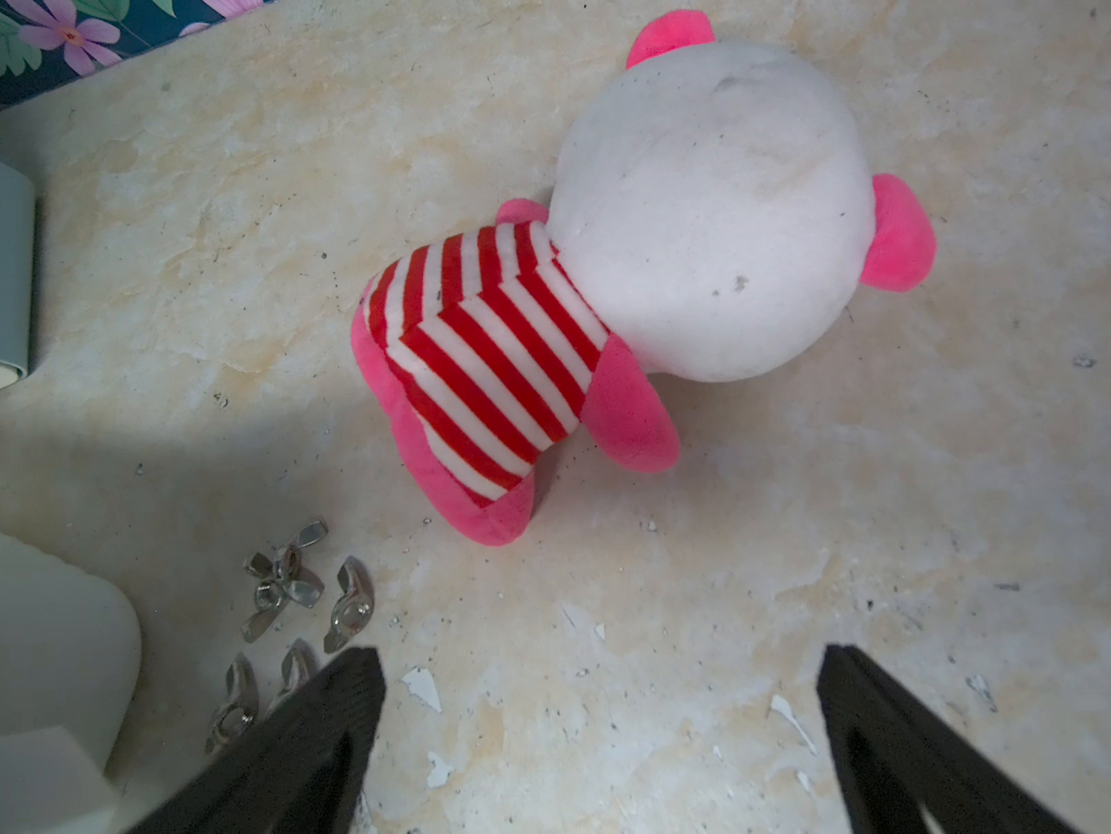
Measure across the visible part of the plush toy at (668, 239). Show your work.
Actual size ≈ 16.8 cm
Edges: (396, 440), (846, 108)
Size in pixels = √((846 − 396)² + (440 − 108)²) = 559 px
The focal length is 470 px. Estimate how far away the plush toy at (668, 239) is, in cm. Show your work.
Distance from the camera = focal length × actual size / size in pixels = 470 × 16.8 / 559 = 14.1 cm
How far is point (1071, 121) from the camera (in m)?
0.20
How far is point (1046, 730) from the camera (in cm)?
15.4
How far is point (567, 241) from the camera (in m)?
0.15
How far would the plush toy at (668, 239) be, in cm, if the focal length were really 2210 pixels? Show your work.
Distance from the camera = focal length × actual size / size in pixels = 2210 × 16.8 / 559 = 66.4 cm
